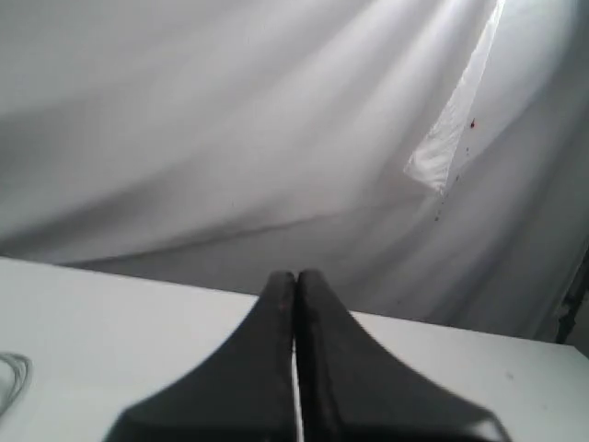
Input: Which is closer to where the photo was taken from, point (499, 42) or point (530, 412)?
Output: point (530, 412)
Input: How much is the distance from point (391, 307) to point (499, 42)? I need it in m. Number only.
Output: 0.78
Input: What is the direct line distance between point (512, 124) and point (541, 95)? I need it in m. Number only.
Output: 0.10
